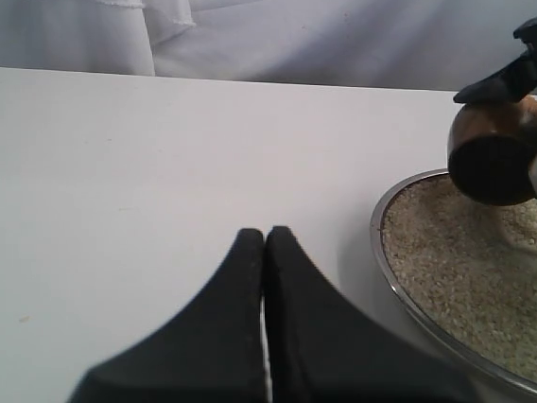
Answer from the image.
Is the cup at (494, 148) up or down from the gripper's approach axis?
down
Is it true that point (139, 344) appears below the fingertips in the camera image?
yes
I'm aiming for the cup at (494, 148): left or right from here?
right
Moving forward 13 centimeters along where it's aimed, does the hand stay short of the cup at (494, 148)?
yes
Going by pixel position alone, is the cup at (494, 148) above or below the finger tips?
above
